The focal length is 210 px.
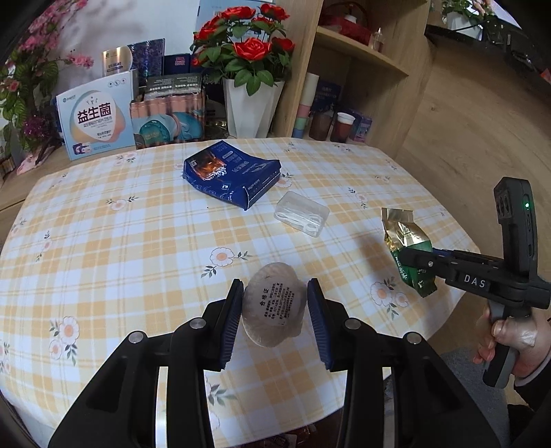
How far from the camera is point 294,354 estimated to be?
197 mm

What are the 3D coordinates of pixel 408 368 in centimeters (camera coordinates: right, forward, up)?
(4.7, 5.1, -4.8)

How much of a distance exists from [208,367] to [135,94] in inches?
26.12

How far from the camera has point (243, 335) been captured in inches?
8.05

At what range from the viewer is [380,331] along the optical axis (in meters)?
0.23

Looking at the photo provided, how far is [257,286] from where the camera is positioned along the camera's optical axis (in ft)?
0.39

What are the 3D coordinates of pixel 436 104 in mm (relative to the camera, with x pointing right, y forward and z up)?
(622, 523, 474)

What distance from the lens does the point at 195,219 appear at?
0.30 meters

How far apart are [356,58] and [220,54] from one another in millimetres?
671

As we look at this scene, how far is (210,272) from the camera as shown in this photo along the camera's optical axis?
250 millimetres

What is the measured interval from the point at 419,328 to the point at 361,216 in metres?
0.23

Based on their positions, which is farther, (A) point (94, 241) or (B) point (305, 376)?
(A) point (94, 241)

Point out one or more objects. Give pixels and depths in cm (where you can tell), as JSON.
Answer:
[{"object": "small clear plastic case", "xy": [301, 214]}, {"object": "printed label", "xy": [274, 307], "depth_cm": 11.4}, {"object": "crushed blue box", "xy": [231, 172], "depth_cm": 38.0}, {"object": "checked tablecloth", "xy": [121, 241], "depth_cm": 24.9}]

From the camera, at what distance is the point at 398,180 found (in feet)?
1.82

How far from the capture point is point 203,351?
0.218 ft

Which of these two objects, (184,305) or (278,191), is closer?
(184,305)

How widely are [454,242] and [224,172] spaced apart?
576 millimetres
